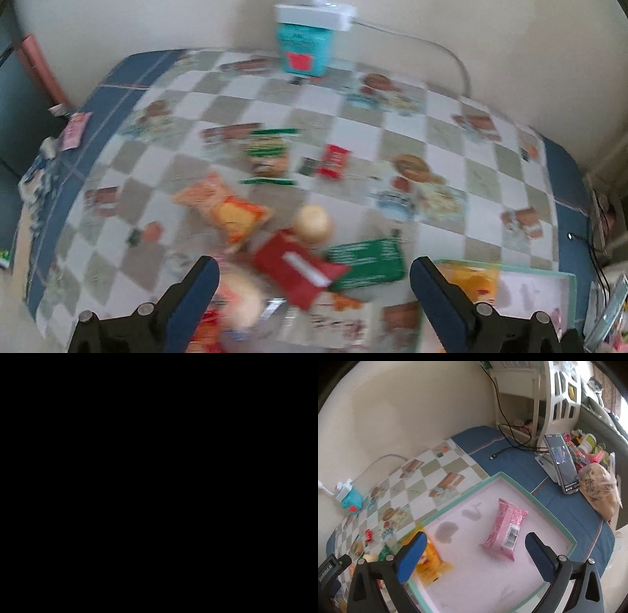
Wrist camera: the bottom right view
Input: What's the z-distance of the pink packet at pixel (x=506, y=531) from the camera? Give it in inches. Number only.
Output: 7
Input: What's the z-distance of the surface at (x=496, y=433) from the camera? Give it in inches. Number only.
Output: 17
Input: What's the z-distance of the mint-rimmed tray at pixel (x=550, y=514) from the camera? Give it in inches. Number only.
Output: 8
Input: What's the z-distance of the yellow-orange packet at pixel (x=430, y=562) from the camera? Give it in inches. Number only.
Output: 6
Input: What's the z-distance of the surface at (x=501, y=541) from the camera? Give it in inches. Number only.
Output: 7
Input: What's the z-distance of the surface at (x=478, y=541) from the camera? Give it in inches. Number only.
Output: 9
